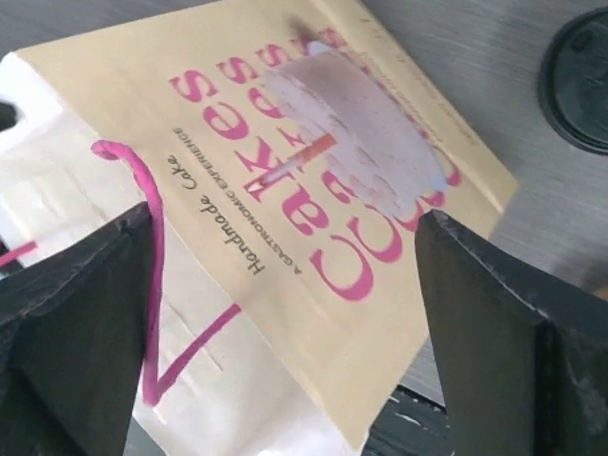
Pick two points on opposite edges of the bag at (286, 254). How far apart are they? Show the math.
Actual span ≈ 20.1 cm
Edge pixels: (94, 32), (396, 382)
Span in the image = √((396 - 94)² + (382 - 32)²) = 462 px
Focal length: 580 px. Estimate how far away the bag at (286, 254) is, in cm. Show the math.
Distance from the camera = focal length · actual span / span in the image = 580 · 20.1 / 462 = 25.2 cm
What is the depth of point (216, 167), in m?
0.247
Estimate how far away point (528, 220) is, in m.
0.462
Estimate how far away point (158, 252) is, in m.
0.149
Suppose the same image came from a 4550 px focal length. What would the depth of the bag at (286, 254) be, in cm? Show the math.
Distance from the camera = focal length · actual span / span in the image = 4550 · 20.1 / 462 = 198.0 cm
